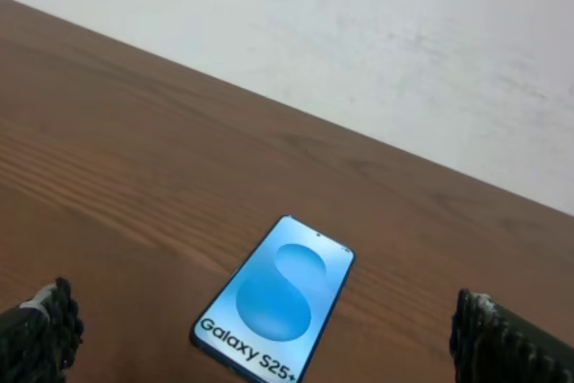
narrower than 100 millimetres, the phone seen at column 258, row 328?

Yes.

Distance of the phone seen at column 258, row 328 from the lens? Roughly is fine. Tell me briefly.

It's 281 millimetres away.

